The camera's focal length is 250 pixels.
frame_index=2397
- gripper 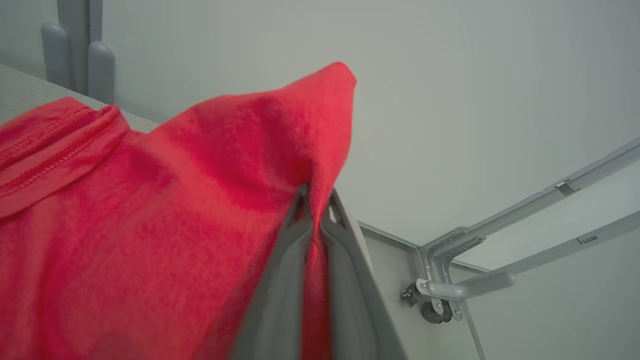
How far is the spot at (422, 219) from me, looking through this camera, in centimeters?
73.8 centimeters
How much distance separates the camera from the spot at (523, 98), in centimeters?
44.1 centimeters
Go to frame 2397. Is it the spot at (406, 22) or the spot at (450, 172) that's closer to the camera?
the spot at (406, 22)
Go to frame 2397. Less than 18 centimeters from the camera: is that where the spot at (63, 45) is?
no
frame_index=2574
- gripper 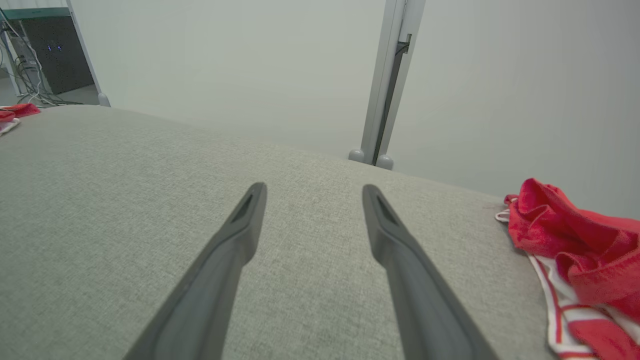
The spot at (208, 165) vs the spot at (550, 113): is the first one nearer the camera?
yes
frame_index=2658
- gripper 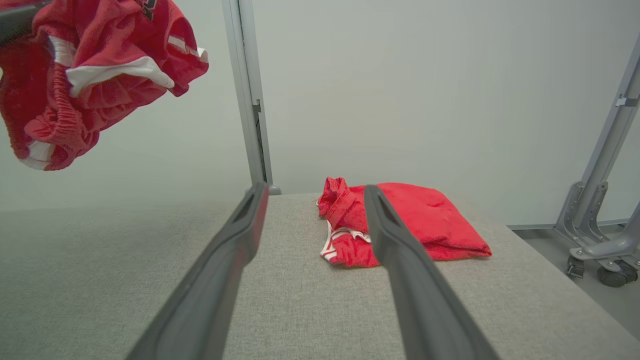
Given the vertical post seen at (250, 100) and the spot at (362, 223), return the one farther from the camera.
the vertical post seen at (250, 100)
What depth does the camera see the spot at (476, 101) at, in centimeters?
63.1 centimeters
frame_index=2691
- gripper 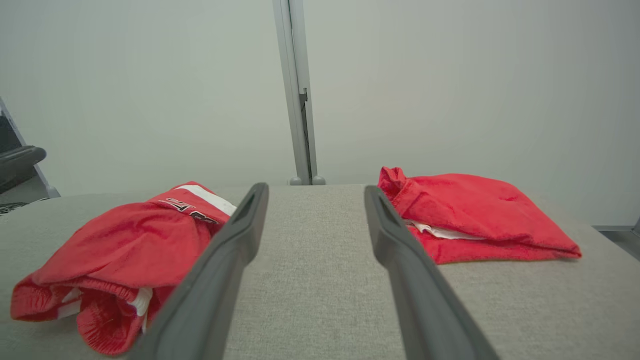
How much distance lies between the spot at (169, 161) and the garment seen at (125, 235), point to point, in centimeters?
66.0 centimeters
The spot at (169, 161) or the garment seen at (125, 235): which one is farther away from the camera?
the spot at (169, 161)
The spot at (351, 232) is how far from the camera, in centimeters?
30.1 centimeters
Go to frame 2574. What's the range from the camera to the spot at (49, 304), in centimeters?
13.2 centimeters
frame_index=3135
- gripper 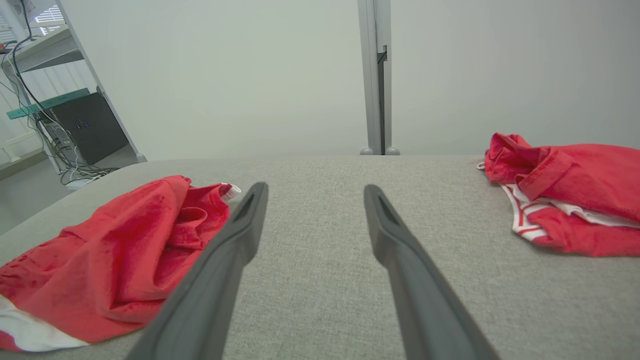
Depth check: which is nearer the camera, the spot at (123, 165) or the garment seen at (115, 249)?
the garment seen at (115, 249)
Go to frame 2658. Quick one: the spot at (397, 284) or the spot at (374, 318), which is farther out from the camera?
the spot at (374, 318)
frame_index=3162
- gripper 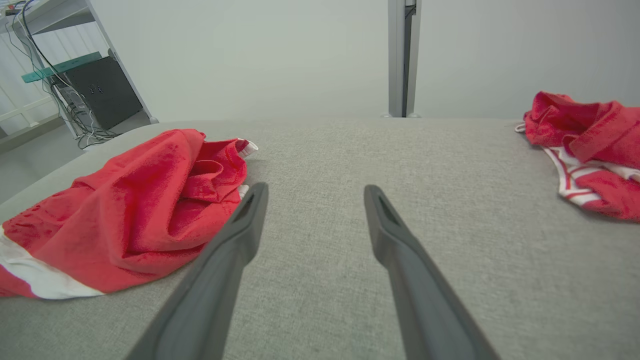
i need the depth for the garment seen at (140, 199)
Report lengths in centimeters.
18.2 centimeters
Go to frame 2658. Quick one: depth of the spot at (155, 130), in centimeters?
65.8 centimeters
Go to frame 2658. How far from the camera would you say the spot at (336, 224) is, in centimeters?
29.2 centimeters
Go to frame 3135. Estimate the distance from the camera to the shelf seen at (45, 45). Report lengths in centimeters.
103.3 centimeters
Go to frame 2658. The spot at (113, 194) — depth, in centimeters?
73.8 centimeters
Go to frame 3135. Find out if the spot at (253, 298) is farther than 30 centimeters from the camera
no
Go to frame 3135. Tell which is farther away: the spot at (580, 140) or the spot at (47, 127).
the spot at (47, 127)
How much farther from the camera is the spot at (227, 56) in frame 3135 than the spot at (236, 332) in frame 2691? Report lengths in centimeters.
47.2 centimeters
